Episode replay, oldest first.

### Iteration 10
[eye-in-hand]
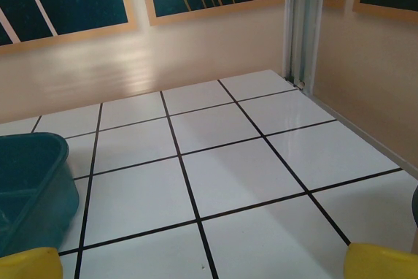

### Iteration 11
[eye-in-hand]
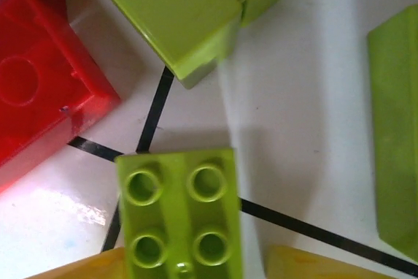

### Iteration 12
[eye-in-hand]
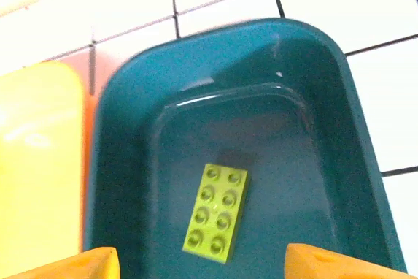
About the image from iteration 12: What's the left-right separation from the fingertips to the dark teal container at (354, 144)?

8 cm right


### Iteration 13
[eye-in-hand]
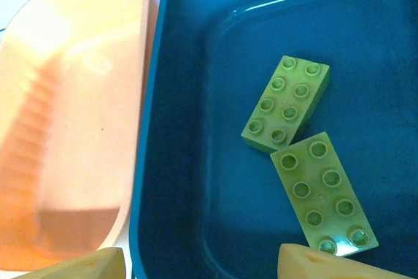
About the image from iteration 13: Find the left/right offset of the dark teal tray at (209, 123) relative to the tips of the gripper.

1 cm right

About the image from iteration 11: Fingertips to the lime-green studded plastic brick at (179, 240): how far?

~2 cm

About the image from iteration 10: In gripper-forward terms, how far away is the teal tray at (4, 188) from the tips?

~18 cm

